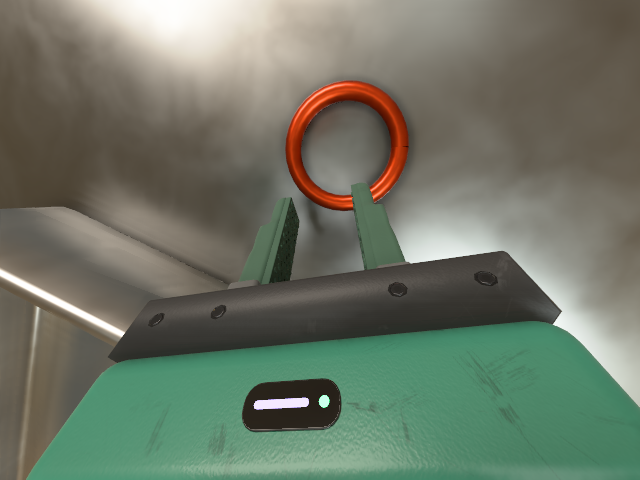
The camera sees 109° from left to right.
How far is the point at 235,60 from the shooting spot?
0.171 m

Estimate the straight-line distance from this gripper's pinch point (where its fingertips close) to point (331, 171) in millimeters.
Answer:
38

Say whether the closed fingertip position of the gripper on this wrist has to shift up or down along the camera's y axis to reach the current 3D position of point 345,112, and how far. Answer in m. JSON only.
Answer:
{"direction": "up", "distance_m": 0.068}

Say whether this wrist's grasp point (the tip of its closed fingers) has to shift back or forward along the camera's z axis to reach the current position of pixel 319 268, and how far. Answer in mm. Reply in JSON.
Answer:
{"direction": "forward", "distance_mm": 41}

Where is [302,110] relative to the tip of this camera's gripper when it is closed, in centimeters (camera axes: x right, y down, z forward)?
(-1.5, -6.6, 0.8)

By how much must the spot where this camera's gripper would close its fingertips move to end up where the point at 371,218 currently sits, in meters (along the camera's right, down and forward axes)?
(0.022, 0.014, -0.044)

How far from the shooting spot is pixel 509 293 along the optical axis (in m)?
0.051

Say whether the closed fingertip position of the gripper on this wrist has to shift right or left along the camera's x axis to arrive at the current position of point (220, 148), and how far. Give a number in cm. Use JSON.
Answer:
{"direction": "left", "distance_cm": 8.3}

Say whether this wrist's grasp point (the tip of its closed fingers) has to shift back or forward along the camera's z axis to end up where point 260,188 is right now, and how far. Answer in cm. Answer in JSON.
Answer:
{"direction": "forward", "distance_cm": 3.5}

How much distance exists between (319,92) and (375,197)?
8.0cm

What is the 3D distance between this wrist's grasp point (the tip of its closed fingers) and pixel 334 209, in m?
0.022

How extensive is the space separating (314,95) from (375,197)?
81mm

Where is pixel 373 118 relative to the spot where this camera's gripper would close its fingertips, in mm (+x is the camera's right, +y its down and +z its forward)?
(36, -63, 13)

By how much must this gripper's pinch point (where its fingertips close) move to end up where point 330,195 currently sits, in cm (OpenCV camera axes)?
(0.5, -0.9, 1.8)

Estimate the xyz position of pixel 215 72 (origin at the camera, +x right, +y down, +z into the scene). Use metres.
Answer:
(-0.079, -0.127, 0.174)

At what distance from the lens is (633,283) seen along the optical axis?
0.158 meters

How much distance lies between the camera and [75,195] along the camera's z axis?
0.216m

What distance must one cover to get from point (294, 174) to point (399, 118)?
3.13 inches

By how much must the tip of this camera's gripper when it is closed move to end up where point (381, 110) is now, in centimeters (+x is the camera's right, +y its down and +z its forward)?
(3.8, -6.3, 0.2)

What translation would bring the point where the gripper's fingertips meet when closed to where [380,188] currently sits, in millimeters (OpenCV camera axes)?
(40, -12, 9)
